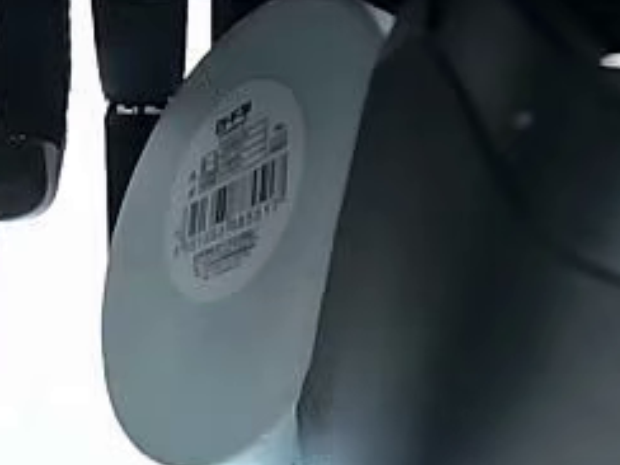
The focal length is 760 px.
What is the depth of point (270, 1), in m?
0.105
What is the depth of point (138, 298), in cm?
11.6
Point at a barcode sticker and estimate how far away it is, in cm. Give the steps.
Pixel: (232, 227)
Edge pixels: (206, 301), (261, 82)
Size in the image = √((261 - 206)² + (301 - 82)²) = 226 px
Real size ≈ 3.0 cm
Depth = focal length · real size / size in the image = 760 · 3.0 / 226 = 10.1 cm
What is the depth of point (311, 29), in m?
0.094
